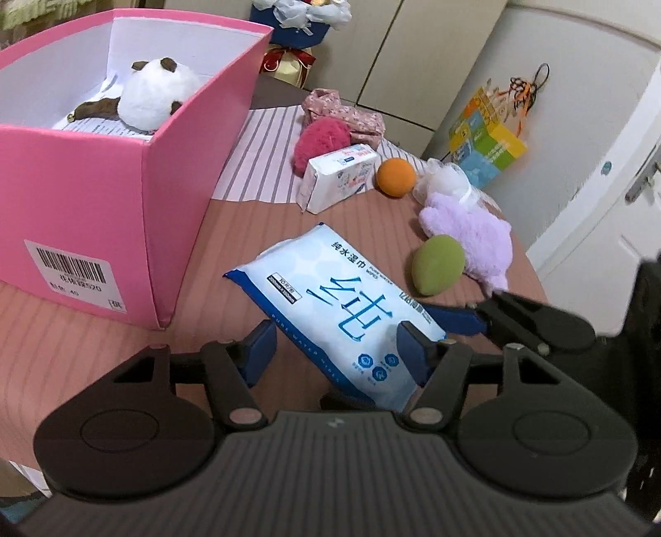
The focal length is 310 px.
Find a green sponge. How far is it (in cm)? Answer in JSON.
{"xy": [439, 262], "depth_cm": 22.0}
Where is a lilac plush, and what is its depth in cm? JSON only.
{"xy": [483, 236], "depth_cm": 26.0}
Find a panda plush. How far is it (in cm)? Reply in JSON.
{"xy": [157, 88], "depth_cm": 19.9}
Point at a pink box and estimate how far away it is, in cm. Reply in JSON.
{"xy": [102, 217], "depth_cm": 7.7}
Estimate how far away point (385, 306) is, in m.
0.175
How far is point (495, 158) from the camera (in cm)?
68.3
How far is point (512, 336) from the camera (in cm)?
15.0
